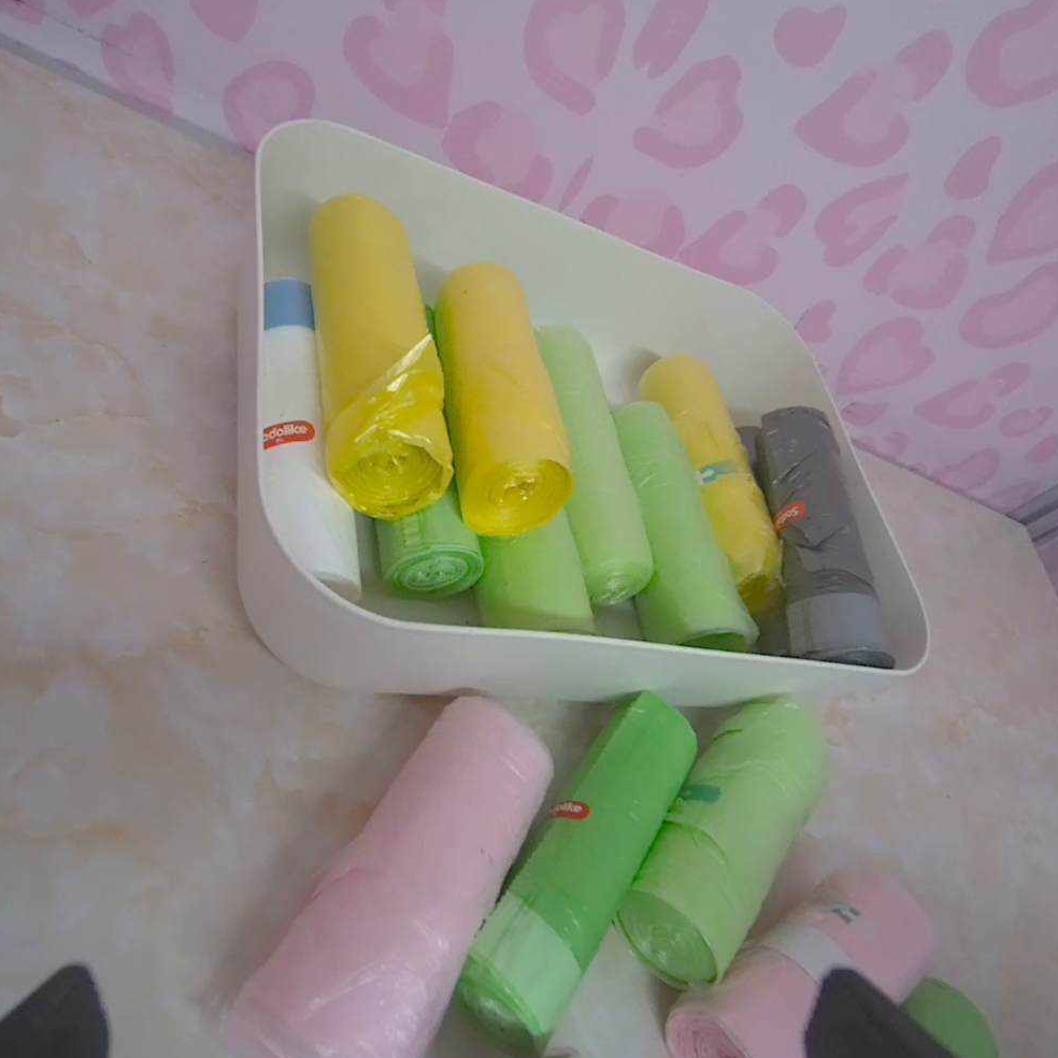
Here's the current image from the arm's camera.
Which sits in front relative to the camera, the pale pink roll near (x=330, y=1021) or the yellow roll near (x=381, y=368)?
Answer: pale pink roll
